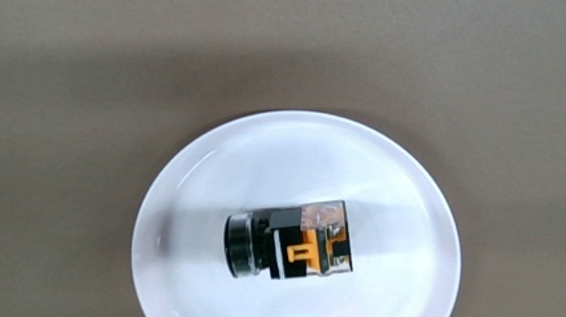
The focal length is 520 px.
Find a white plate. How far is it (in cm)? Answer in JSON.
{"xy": [281, 158], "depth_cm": 28.5}
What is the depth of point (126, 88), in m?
0.285
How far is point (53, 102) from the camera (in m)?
0.289
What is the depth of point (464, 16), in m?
0.265
